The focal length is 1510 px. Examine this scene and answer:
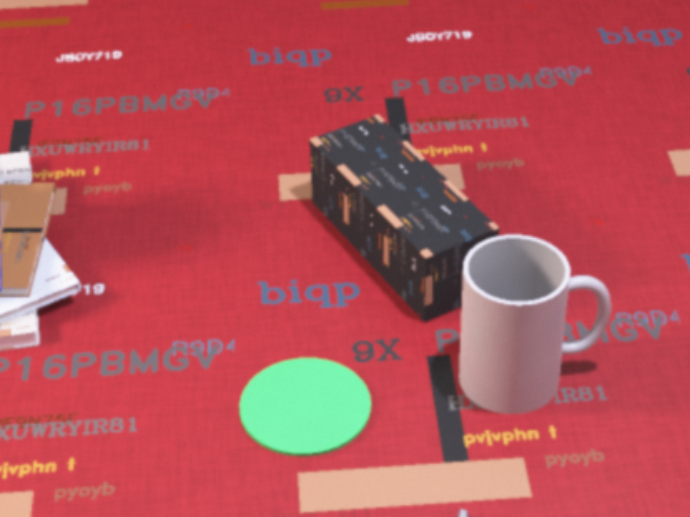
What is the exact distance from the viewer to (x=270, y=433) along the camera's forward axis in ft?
3.768

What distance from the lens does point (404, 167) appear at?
4.218 feet

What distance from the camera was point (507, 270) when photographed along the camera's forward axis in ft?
3.831

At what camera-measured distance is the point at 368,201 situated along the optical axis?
1.256 m

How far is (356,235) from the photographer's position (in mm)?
1303

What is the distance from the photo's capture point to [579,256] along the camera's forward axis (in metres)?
1.302

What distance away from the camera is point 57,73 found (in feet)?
5.036

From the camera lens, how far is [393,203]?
1248 mm
